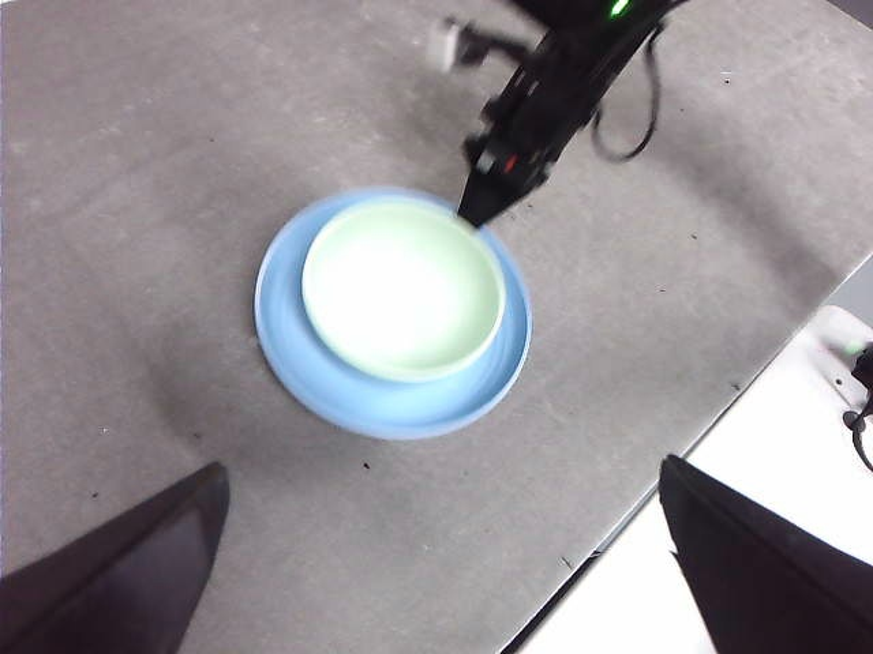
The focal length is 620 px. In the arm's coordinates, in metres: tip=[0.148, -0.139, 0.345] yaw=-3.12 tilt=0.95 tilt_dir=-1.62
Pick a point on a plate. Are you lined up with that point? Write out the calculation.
Plate: at (321, 375)
Where the gripper would land if lowered straight down: below the picture
Offset right in the picture ≈ -0.066 m
Offset up in the picture ≈ 0.176 m
Picture right, in the arm's axes = (cos(yaw), sin(yaw)) = (cos(-3.12), sin(-3.12)) = (-1.000, -0.022)
Picture up, in the arm's axes = (-sin(yaw), cos(yaw)) = (0.022, -1.000)
Move = offset right · picture right + offset up · picture up = -0.066 · (-1.000, -0.022) + 0.176 · (0.022, -1.000) = (0.070, -0.175) m
New position = tip + move = (0.148, -0.139) + (0.070, -0.175) = (0.218, -0.314) m
Length of the move = √(0.070² + (-0.175)²) = 0.188 m
Lined up (within 0.02 m)? 0.188 ≥ 0.02, so no
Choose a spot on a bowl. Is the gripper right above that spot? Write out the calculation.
Bowl: at (404, 286)
Where the gripper would land if lowered straight down: below the picture
Offset right in the picture ≈ -0.009 m
Offset up in the picture ≈ 0.240 m
Picture right, in the arm's axes = (cos(yaw), sin(yaw)) = (cos(-3.12), sin(-3.12)) = (-1.000, -0.022)
Picture up, in the arm's axes = (-sin(yaw), cos(yaw)) = (0.022, -1.000)
Move = offset right · picture right + offset up · picture up = -0.009 · (-1.000, -0.022) + 0.240 · (0.022, -1.000) = (0.014, -0.240) m
New position = tip + move = (0.148, -0.139) + (0.014, -0.240) = (0.162, -0.379) m
Length of the move = √(0.014² + (-0.240)²) = 0.240 m
Lined up (within 0.02 m)? 0.240 ≥ 0.02, so no
